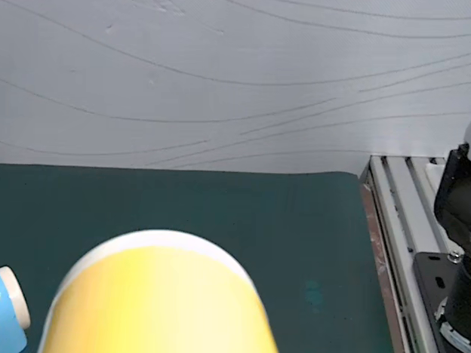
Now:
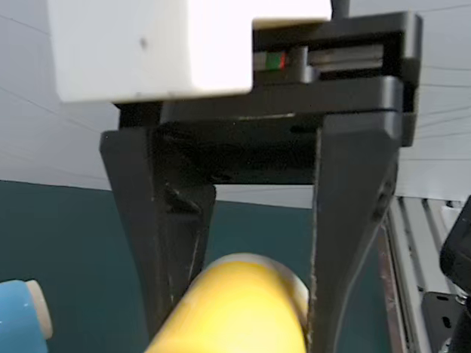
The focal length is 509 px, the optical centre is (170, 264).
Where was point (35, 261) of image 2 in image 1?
[8, 247]
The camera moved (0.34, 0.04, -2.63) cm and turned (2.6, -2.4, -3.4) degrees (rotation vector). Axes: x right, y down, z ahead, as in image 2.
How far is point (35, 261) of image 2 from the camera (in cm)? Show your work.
Match in image 1: (8, 247)
Lens distortion: small
Corrected for the turn = (8, 247) rotated by (-2.6, 2.4, 3.4) degrees = (32, 261)
Shift in x = 32 − 35 = -3 px, too small to triangulate
Estimated depth ≈ 57.9 cm
